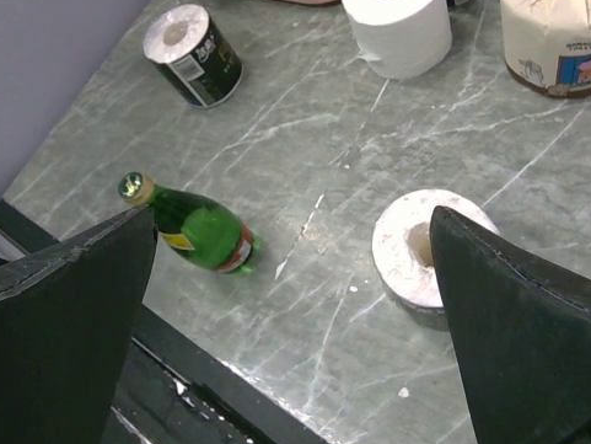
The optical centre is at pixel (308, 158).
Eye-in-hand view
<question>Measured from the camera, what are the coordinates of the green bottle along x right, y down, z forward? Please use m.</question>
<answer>-0.108, 0.065, 0.468</answer>
